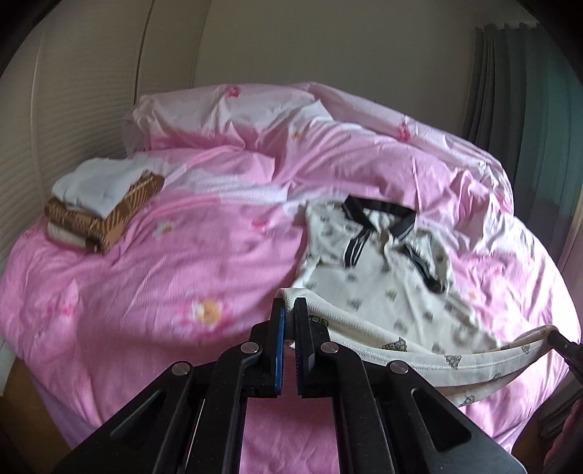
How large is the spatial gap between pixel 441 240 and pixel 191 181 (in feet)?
1.898

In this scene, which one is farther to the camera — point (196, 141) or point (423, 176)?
point (196, 141)

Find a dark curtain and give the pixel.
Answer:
[525,102]

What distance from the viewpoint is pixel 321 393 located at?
6.5 centimetres

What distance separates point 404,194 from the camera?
0.503 metres

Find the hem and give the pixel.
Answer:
(419, 350)

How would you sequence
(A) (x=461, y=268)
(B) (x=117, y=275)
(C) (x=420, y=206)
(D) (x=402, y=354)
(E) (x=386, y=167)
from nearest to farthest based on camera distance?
(D) (x=402, y=354), (B) (x=117, y=275), (A) (x=461, y=268), (C) (x=420, y=206), (E) (x=386, y=167)

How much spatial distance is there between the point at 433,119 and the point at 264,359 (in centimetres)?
272.2

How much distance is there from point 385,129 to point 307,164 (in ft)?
0.968

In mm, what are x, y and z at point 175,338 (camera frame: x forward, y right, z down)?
(196, -117, 93)

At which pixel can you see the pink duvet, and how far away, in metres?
(153, 284), 0.235 metres

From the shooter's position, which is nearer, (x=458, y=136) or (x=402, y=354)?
(x=402, y=354)

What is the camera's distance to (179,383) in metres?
0.057

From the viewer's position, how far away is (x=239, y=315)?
0.236 metres

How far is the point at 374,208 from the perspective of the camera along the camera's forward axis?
473 mm

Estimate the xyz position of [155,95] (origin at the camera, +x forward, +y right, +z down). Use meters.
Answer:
(0.554, -0.473, -0.539)

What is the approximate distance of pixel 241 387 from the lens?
0.061 meters

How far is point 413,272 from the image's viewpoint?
0.345m

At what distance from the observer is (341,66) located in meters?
1.633

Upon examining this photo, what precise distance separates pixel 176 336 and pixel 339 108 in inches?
28.71

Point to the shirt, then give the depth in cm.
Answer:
(383, 288), 29.7 cm
